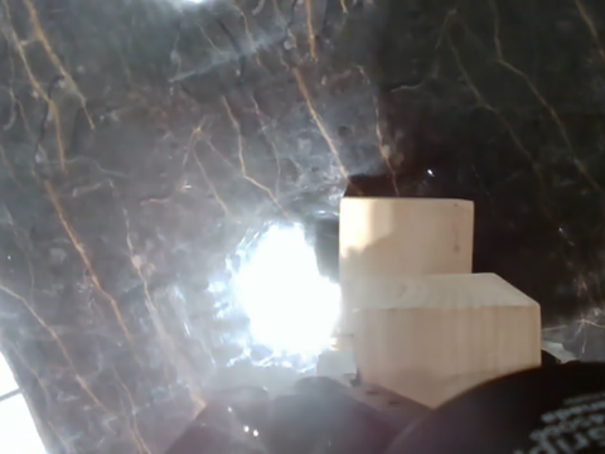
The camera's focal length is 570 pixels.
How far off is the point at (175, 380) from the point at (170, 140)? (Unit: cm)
13.1 centimeters
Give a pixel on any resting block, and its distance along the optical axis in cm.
(406, 240), 24.6 centimeters
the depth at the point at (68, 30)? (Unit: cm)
31.1 centimeters
